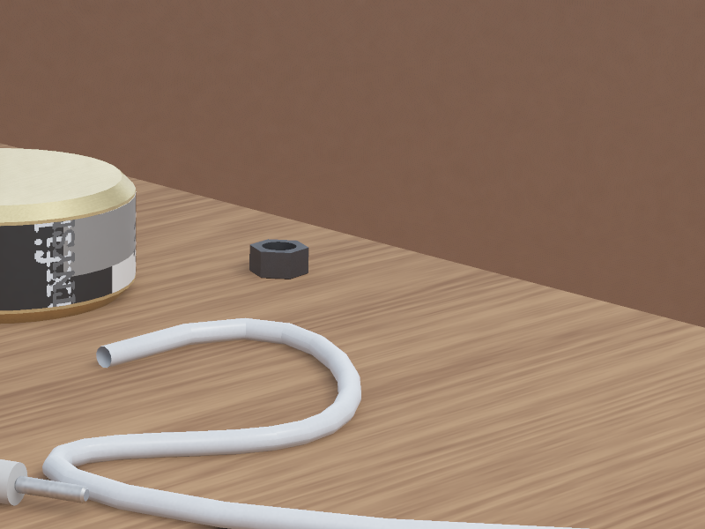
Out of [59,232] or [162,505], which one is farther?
[59,232]

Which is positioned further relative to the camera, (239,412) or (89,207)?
(89,207)

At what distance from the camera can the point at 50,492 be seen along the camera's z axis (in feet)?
2.026

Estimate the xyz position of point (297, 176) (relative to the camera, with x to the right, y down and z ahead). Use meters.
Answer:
(-0.078, -0.124, 3.769)

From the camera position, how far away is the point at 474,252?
3376 millimetres

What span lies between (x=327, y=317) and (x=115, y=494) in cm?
17.5

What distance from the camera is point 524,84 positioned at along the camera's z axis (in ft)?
14.698

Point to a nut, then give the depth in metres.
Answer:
[278, 259], 0.823 metres

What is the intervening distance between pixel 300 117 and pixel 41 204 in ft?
11.190

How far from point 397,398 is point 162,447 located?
8.0cm

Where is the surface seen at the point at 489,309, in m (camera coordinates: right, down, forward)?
(0.041, 0.013, 0.797)

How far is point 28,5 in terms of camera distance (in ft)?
16.886

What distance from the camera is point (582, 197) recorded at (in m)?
3.687

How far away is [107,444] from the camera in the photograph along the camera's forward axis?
2.140 feet

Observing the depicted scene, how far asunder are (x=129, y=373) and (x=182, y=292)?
0.278ft

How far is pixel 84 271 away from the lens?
0.774 m

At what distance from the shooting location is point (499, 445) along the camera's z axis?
674 millimetres

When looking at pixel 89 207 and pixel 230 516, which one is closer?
pixel 230 516
